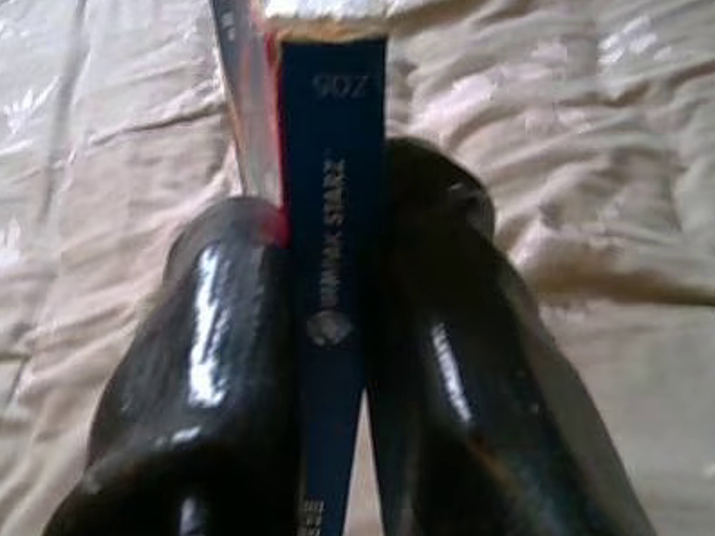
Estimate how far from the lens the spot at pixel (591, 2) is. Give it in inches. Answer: 23.0 in
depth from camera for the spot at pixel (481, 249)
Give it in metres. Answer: 0.075 m
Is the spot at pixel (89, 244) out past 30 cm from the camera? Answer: yep
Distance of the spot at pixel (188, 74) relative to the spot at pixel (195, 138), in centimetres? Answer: 8.6 cm
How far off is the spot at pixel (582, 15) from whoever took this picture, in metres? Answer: 0.577 m
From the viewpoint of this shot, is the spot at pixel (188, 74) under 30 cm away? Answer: nope
